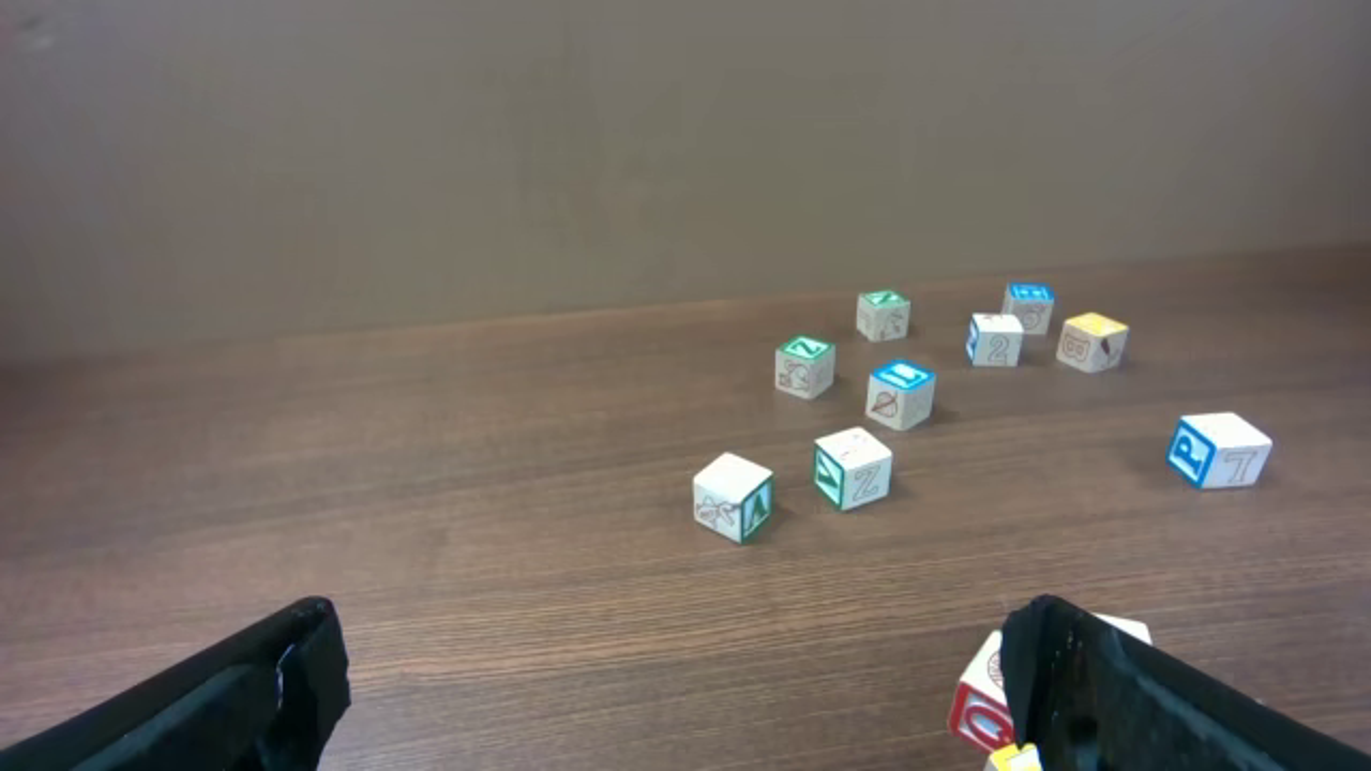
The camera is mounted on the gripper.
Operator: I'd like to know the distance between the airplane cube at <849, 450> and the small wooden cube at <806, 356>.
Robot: 110 millimetres.
